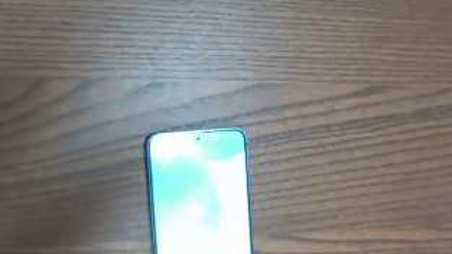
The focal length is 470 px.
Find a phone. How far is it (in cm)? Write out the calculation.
Position in the image: (198, 158)
Opposite edges: (154, 238), (250, 231)
Span in the image = sqrt((250 - 154)**2 + (238 - 231)**2) = 96 px
Physical span ~ 7.3 cm
Distance = focal length * physical span / span in the image = 470 * 7.3 / 96 = 35.7 cm
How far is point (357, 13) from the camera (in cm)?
38.2
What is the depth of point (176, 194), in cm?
34.6
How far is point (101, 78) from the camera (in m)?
0.339
